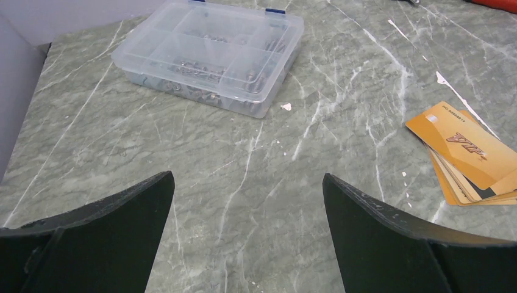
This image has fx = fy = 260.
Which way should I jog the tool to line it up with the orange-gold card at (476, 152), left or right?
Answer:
right
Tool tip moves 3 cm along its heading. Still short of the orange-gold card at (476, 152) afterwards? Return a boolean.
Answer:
True
